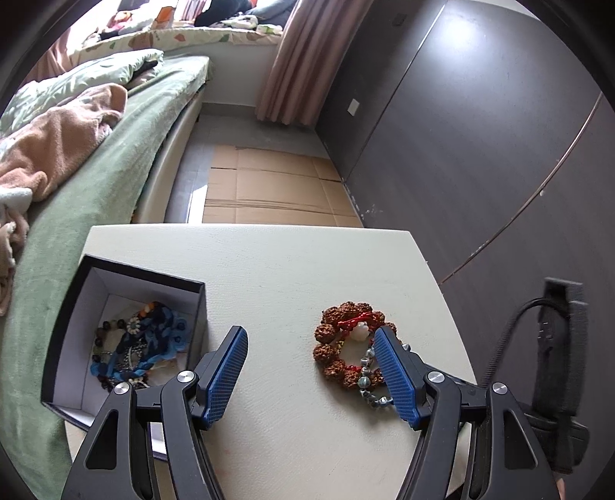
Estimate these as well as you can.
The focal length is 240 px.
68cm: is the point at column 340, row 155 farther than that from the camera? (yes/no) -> yes
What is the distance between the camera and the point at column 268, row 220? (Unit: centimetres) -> approximately 87.6cm
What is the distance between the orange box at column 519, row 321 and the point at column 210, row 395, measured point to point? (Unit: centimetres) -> not found
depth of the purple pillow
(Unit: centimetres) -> not in this picture
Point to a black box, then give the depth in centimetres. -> column 127, row 269, 12.8cm
